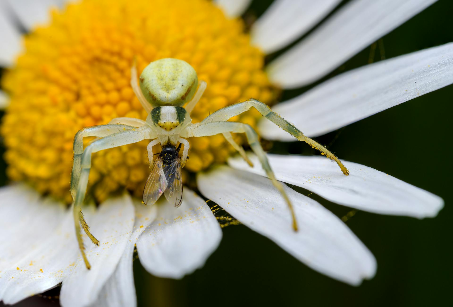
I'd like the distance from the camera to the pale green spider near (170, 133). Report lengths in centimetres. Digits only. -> 5.0
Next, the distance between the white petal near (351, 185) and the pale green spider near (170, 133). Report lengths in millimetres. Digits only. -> 14
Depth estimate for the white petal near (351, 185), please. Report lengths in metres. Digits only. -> 0.044
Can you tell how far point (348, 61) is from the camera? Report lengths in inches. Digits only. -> 2.4
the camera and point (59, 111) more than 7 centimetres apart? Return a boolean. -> False
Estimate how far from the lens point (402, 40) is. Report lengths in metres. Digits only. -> 0.056
